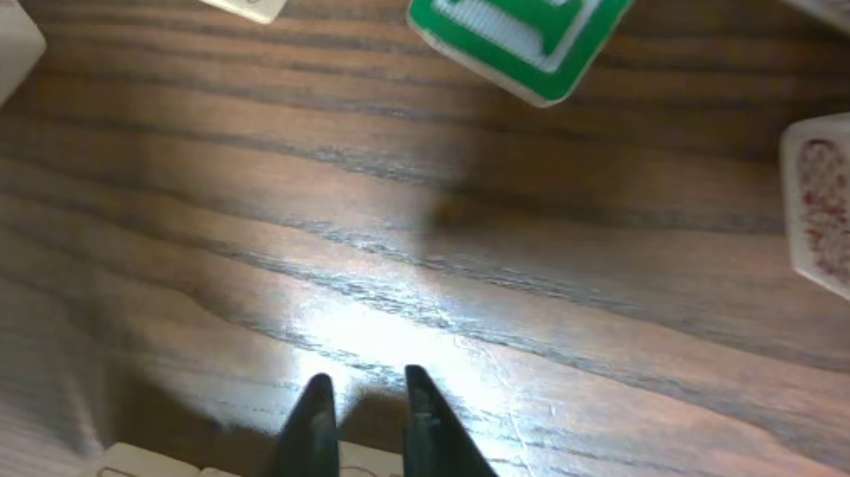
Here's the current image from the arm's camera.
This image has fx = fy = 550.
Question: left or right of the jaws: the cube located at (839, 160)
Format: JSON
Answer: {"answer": "right"}

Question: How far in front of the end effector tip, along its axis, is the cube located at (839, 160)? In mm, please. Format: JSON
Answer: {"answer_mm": 12}

